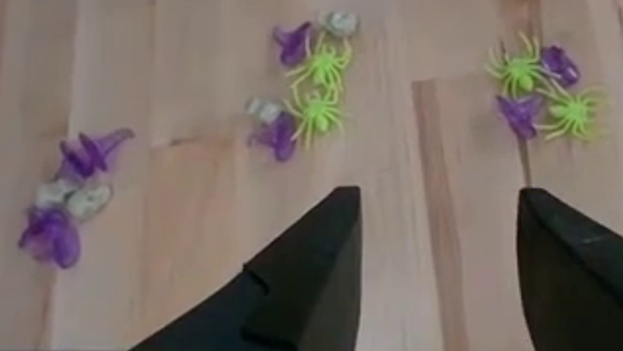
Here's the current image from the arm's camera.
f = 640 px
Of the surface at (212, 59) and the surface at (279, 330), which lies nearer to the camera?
the surface at (279, 330)

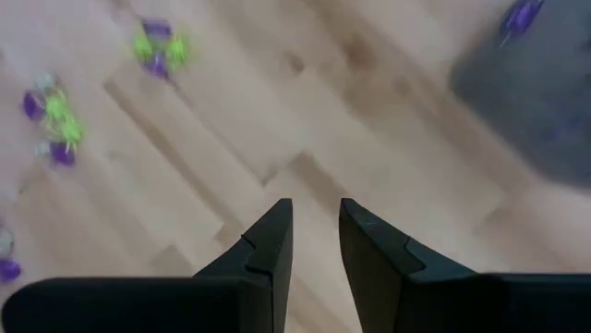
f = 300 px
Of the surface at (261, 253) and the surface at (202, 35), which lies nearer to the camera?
the surface at (261, 253)

